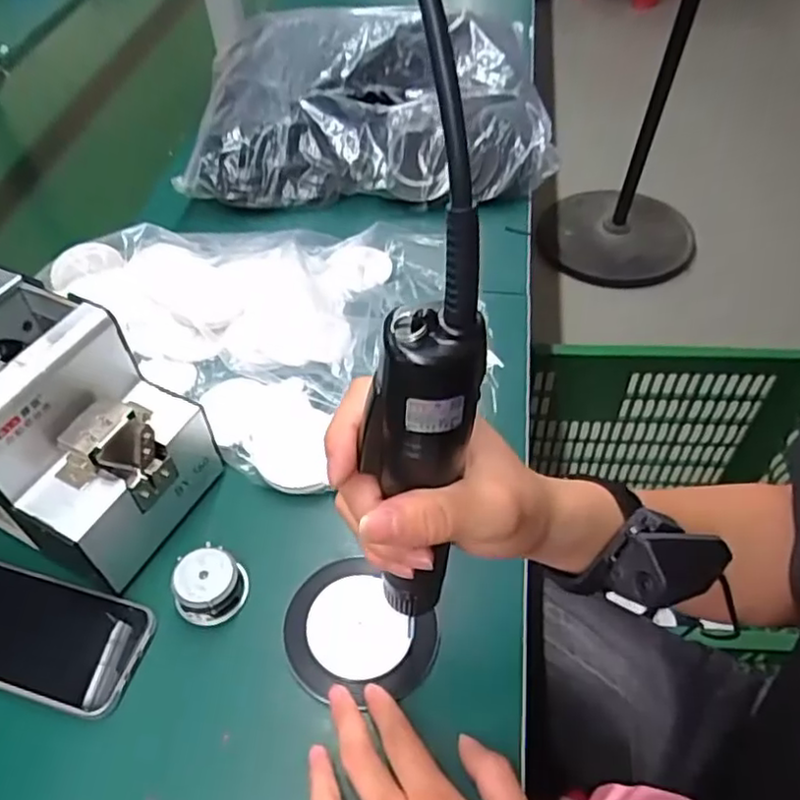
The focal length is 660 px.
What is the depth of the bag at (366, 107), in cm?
78.2
